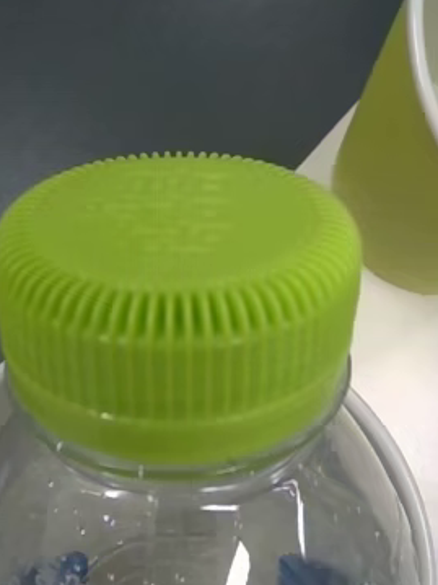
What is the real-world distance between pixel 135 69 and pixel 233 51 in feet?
0.244

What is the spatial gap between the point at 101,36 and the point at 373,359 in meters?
0.316

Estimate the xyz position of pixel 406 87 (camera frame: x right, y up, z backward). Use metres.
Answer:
(0.074, 0.080, -0.269)

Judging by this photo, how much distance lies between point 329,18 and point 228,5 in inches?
3.01

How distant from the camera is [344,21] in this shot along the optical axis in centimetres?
51.2

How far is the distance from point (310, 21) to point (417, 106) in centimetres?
28.3

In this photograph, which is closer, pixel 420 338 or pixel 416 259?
pixel 416 259

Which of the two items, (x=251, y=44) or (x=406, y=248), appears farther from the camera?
(x=251, y=44)

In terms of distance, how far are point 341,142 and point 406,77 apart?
8.01 inches

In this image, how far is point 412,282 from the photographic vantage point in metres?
0.452

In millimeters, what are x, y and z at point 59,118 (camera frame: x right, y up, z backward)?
(-120, 129, -493)

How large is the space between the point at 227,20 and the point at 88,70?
0.364ft

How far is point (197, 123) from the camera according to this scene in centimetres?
49.5

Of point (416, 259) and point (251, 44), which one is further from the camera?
point (251, 44)

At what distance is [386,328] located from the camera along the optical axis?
1.577 feet

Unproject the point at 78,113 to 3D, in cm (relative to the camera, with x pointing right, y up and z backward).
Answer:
(-10.5, 13.2, -49.4)

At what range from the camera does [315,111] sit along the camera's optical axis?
0.498 m

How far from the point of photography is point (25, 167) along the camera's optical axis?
486 millimetres

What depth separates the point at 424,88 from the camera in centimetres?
25.0

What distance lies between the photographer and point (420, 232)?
1.128 feet

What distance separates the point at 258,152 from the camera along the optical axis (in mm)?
495
